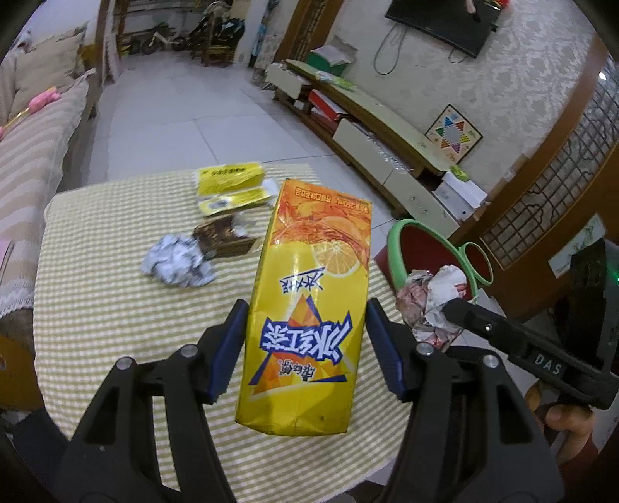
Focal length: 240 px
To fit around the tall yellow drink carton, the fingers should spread 5.4 cm.
